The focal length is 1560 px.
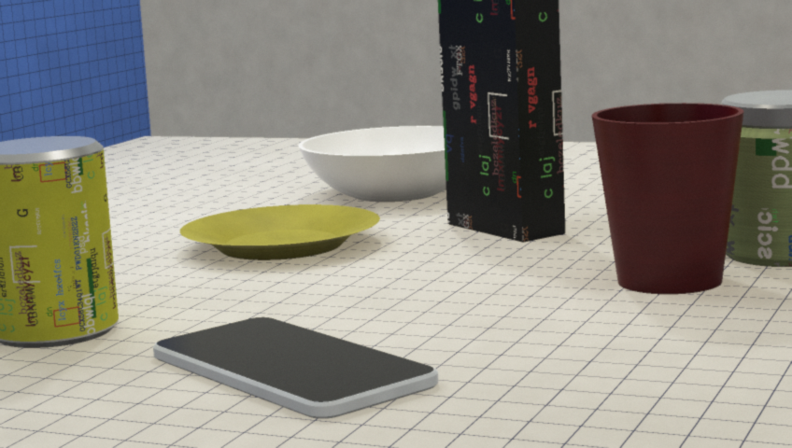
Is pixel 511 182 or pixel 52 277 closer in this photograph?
pixel 52 277

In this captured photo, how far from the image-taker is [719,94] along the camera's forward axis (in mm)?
3950

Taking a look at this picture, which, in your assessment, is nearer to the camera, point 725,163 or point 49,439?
point 49,439

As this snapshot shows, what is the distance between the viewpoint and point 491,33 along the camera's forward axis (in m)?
1.07

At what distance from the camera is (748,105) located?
959 mm

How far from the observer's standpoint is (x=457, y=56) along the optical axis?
3.633 ft

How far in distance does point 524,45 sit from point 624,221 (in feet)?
0.61

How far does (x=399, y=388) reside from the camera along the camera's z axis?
0.75m

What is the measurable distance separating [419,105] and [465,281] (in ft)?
11.45

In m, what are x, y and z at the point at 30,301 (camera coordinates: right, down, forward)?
(-0.203, 0.043, 0.862)

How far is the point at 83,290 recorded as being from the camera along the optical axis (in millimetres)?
870

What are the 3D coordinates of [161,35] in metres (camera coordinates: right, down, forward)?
(-0.742, -0.597, 4.914)

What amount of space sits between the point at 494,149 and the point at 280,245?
168 mm

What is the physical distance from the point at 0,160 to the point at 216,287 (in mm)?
191

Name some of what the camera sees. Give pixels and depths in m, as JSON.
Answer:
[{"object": "cup", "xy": [669, 191], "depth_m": 0.896}, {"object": "phone", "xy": [296, 367], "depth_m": 0.780}]

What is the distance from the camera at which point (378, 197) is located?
4.063 ft

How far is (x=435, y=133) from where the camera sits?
1.34 m

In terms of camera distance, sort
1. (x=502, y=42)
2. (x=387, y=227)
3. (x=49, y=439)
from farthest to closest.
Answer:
(x=387, y=227) > (x=502, y=42) > (x=49, y=439)
